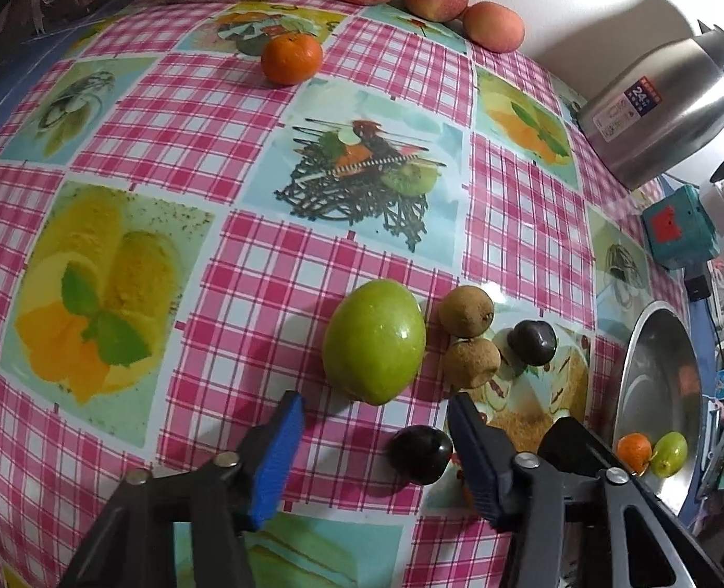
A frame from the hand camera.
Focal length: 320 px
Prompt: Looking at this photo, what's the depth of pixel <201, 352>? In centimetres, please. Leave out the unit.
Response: 12.3

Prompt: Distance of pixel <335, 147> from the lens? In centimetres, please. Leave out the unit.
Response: 17.0

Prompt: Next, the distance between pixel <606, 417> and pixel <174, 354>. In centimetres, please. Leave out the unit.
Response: 25.1

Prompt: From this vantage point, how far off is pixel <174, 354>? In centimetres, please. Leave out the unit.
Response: 12.0

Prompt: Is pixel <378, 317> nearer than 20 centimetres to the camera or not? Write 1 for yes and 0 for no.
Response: 1

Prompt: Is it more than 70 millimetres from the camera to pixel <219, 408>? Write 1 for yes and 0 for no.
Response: 1

